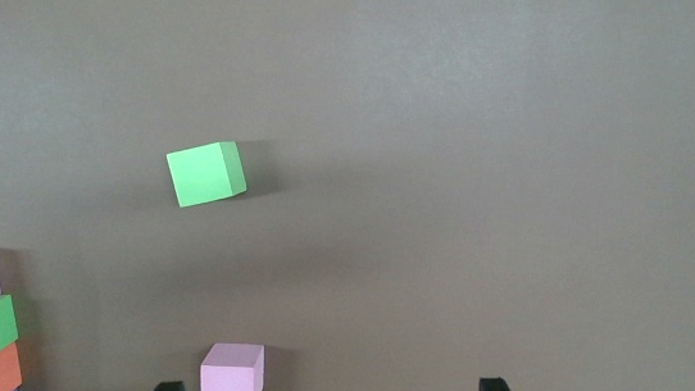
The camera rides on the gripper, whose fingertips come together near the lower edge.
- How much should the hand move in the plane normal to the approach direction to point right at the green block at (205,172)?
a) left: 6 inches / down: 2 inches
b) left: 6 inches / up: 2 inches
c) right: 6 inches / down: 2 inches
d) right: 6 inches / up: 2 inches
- b)
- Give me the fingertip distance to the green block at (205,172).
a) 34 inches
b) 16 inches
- b)
